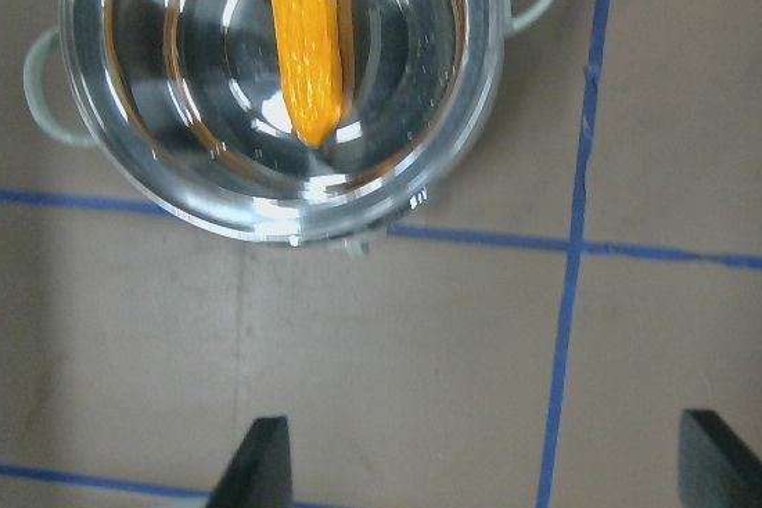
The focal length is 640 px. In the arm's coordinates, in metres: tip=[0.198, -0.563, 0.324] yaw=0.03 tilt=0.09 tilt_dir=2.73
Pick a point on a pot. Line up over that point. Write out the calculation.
Pot: pixel (166, 40)
Spot straight below the gripper: (486, 250)
Error right in the image ~ -0.195 m
Error up in the image ~ 0.146 m
Image right, in the arm's axes = (cos(yaw), sin(yaw)) = (cos(0.03), sin(0.03)) = (1.000, 0.030)
Image up, in the arm's axes = (-sin(yaw), cos(yaw)) = (-0.030, 1.000)
Move = error right * image right + error up * image up = -0.195 * (1.000, 0.030) + 0.146 * (-0.030, 1.000) = (-0.199, 0.140) m
Goal = tip + move = (0.198, -0.563) + (-0.199, 0.140) = (-0.001, -0.423) m
Distance to move = sqrt((-0.199)**2 + 0.140**2) = 0.243 m
Lined up before the move (within 0.02 m)? 0.243 >= 0.02, so no
